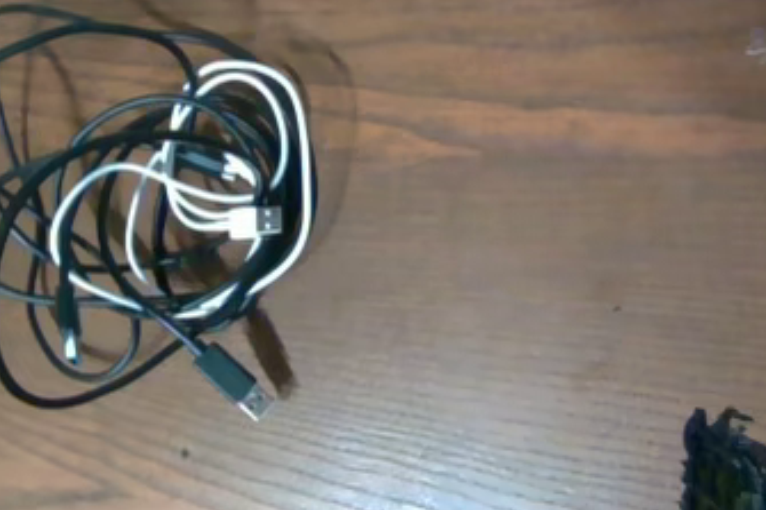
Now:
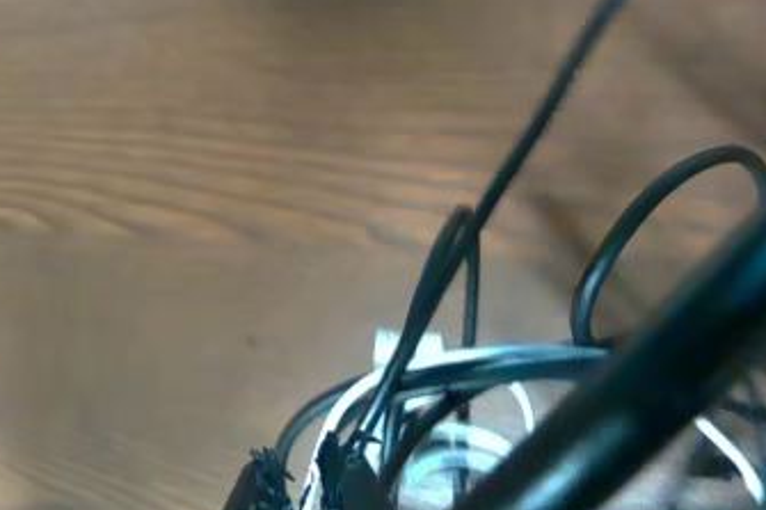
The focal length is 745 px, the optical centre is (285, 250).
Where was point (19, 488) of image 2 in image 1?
out of view
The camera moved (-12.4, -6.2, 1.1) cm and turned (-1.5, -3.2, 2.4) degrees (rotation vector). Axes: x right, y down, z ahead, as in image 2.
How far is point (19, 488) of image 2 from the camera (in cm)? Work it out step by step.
In image 1: out of view, so can't triangulate
Depth by eye ≈ 52.8 cm
